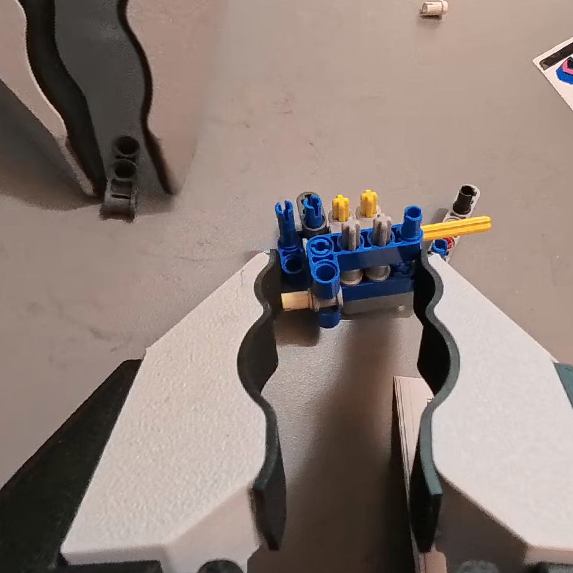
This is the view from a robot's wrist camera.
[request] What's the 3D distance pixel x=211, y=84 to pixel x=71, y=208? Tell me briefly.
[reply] Around 6.3 centimetres, point to point.
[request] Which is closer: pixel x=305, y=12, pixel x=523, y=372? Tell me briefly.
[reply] Going with pixel x=523, y=372.
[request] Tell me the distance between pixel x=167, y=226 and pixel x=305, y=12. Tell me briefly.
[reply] Roughly 10.6 centimetres in a straight line.
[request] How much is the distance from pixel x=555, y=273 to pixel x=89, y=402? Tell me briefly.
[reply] Just about 16.6 centimetres.
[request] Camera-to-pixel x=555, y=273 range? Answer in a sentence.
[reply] The camera is 17.9 centimetres from pixel x=555, y=273.
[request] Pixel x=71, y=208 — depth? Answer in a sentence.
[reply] Its depth is about 15.3 centimetres.
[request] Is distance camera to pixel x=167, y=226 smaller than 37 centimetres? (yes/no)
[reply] yes
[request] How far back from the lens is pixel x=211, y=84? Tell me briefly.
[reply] Somewhere near 17.7 centimetres.
